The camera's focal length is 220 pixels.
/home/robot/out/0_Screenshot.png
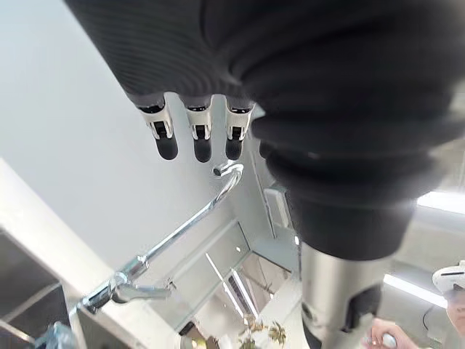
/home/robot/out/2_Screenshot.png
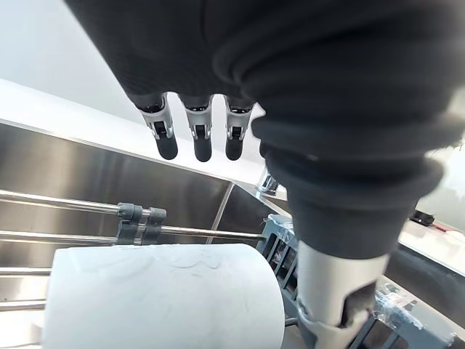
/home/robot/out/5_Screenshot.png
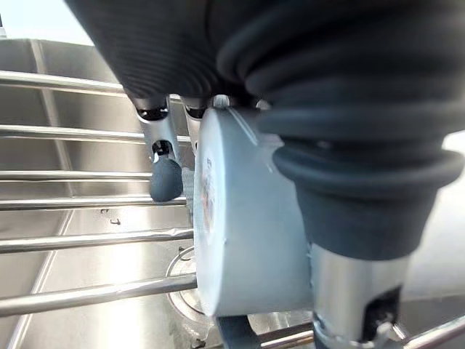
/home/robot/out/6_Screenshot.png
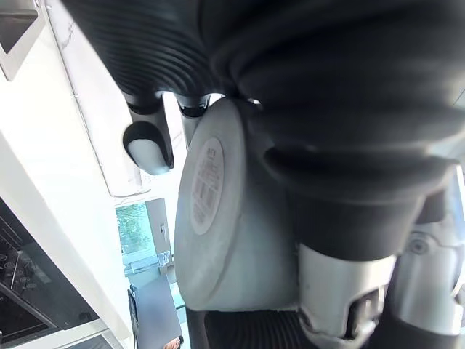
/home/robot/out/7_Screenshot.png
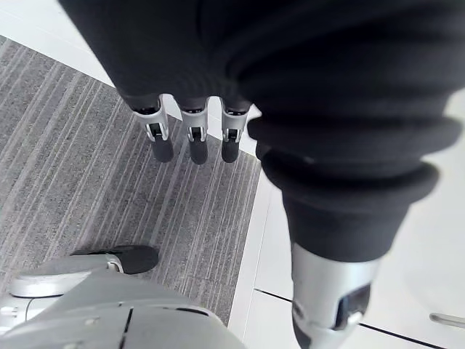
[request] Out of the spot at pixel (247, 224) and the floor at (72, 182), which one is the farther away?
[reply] The spot at pixel (247, 224)
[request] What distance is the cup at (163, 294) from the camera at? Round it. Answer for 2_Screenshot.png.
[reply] 10 cm
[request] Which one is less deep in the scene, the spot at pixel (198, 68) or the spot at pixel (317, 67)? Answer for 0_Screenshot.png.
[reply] The spot at pixel (317, 67)
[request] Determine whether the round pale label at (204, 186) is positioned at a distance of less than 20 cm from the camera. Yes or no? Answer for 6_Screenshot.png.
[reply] Yes
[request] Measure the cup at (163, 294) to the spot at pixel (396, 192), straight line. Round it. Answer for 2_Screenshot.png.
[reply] 10 cm
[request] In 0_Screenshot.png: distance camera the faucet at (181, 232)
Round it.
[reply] 51 cm
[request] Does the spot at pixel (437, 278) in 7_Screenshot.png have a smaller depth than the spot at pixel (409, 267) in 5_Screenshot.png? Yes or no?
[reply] No
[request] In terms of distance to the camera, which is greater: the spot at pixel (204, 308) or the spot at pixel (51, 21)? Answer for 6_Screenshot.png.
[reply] The spot at pixel (51, 21)
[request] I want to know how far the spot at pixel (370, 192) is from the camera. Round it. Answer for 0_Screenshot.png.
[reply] 6 cm
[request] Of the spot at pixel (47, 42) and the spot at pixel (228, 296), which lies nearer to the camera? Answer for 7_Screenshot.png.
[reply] The spot at pixel (47, 42)
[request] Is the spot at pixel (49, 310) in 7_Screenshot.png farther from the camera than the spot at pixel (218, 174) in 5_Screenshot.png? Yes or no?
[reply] Yes
